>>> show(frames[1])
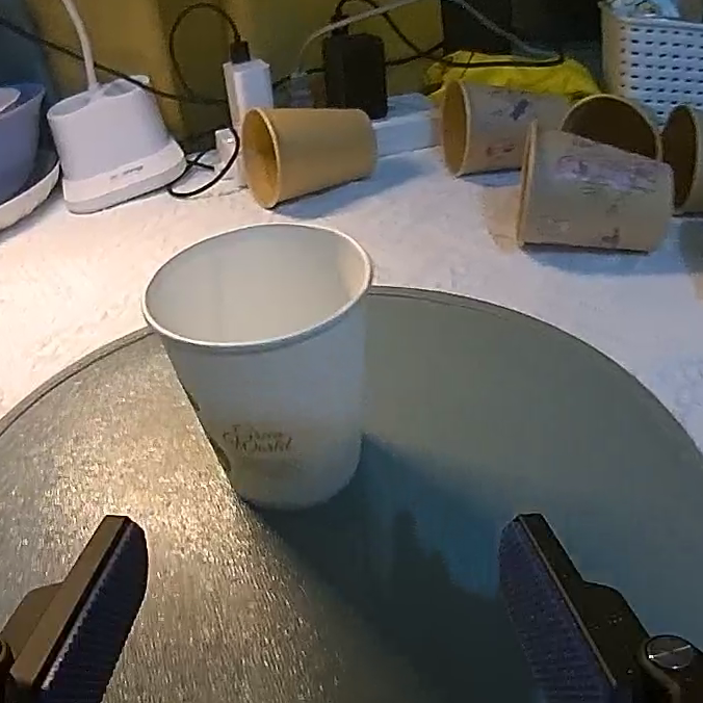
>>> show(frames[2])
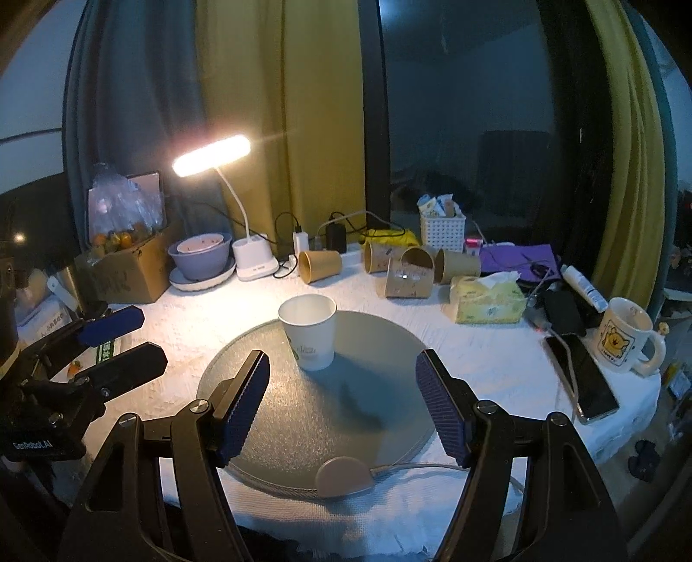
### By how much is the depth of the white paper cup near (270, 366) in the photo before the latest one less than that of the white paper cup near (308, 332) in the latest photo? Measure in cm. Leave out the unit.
11.9

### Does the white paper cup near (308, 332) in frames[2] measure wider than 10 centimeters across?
no

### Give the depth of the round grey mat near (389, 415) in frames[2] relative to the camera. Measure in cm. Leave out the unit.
26.1

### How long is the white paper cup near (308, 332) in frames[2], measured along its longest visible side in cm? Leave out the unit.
10.0

